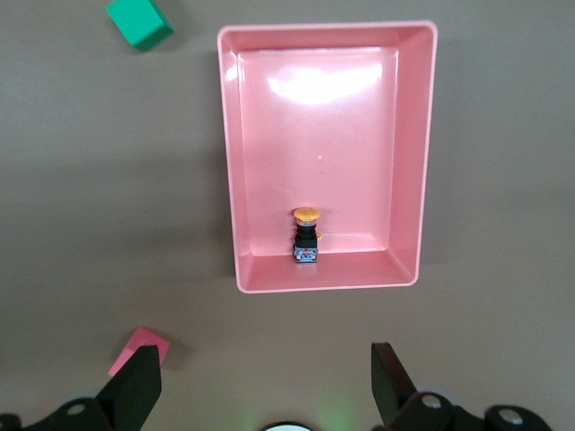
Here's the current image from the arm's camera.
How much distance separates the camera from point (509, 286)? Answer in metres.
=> 0.595
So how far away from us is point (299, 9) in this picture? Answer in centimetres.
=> 46.7
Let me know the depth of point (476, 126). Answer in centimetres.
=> 51.5
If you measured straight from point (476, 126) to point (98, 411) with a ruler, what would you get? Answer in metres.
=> 0.558
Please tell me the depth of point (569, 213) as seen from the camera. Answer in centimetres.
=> 55.8
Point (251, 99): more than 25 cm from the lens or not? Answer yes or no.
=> Yes
